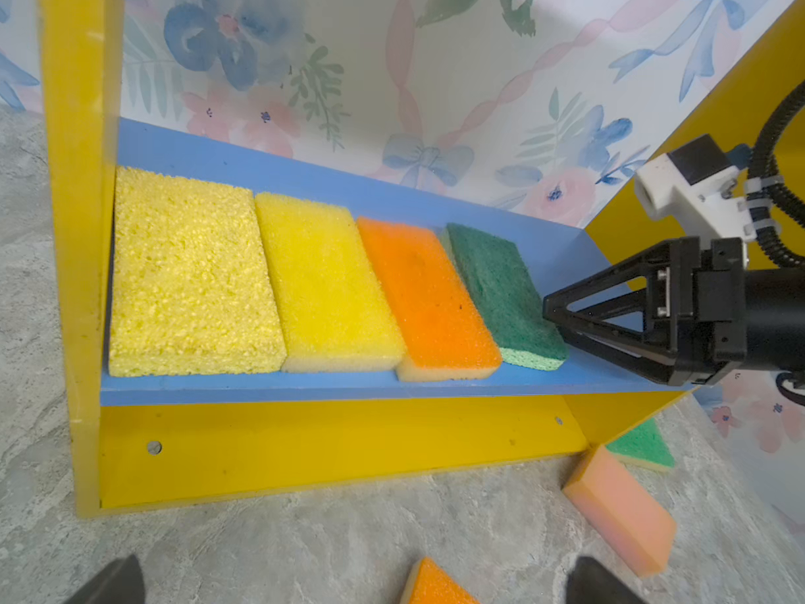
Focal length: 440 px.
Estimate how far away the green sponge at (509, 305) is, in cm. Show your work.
True span ≈ 12.1 cm
Edge pixels: (471, 228), (542, 370)
Span in pixels = sqrt((542 - 471)^2 + (370 - 228)^2) = 159 px
Distance = focal length * true span / span in pixels = 440 * 12.1 / 159 = 33.5 cm
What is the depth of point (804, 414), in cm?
63.9
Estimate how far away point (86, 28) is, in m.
0.091
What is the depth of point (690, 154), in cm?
28.4
